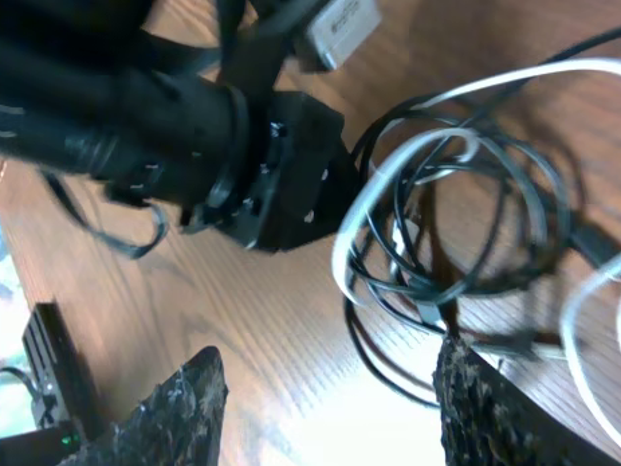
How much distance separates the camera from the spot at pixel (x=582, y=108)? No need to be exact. 21 centimeters.
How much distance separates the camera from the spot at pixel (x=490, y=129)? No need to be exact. 23 centimeters.
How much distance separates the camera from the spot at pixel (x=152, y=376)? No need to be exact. 41 centimeters.
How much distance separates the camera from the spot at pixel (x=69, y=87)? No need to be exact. 14 centimeters.
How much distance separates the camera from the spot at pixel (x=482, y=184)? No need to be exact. 23 centimeters.
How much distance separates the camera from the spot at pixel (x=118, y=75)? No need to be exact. 15 centimeters.
